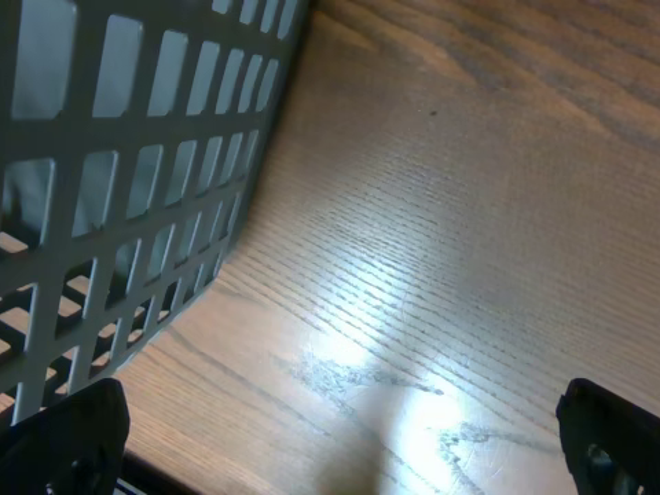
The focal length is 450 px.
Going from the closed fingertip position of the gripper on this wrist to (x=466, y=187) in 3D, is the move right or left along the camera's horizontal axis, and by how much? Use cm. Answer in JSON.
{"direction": "right", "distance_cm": 7.8}

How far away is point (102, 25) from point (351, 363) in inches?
9.98

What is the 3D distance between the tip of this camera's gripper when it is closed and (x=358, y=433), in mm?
249

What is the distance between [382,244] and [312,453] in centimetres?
17.5

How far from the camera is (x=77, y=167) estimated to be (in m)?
0.117

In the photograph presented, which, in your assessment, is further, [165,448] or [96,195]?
[165,448]

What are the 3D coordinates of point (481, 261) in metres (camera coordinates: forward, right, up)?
(0.265, 0.091, -0.009)

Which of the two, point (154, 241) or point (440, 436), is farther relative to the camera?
point (440, 436)

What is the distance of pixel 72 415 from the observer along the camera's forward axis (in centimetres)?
8.2

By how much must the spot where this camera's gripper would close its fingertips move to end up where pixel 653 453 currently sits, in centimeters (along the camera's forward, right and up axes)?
(-3.1, 4.7, 0.3)

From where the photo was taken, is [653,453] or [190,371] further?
[190,371]

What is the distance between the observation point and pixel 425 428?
0.305 m

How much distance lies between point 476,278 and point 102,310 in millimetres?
201

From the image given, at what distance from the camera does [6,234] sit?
31.7cm

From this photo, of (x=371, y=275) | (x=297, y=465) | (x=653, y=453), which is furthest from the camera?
(x=297, y=465)

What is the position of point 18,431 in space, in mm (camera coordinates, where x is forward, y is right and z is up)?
(73, -51, -30)

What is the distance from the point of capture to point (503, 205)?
0.253m

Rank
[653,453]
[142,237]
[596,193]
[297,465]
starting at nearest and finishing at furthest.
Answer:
[653,453] < [142,237] < [596,193] < [297,465]

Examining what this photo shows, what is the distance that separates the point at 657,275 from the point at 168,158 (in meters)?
0.253

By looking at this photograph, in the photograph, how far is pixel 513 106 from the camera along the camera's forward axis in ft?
0.784

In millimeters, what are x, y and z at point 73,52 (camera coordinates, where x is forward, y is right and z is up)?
(100, -57, 43)

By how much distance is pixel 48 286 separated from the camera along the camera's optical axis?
4.94 inches

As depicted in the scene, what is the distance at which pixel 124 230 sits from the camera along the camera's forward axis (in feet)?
0.494

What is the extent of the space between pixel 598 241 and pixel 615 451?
20.2 cm

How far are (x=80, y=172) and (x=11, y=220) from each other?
26.7 centimetres

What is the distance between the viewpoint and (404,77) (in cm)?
25.2

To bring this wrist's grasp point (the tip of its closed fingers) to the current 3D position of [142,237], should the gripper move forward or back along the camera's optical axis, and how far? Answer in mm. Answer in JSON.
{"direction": "forward", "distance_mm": 69}
